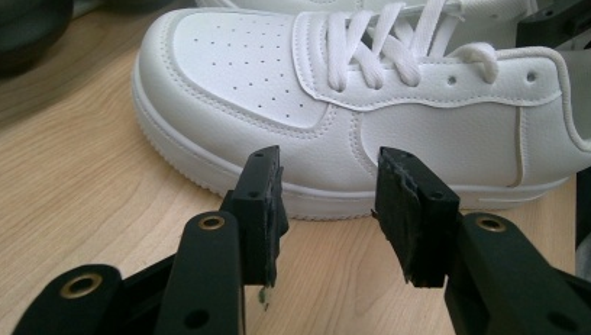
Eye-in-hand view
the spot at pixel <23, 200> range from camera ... 5.6 inches.
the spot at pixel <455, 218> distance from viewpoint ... 2.9 inches.
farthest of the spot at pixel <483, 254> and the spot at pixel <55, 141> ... The spot at pixel <55, 141>.
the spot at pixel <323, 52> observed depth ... 5.6 inches.
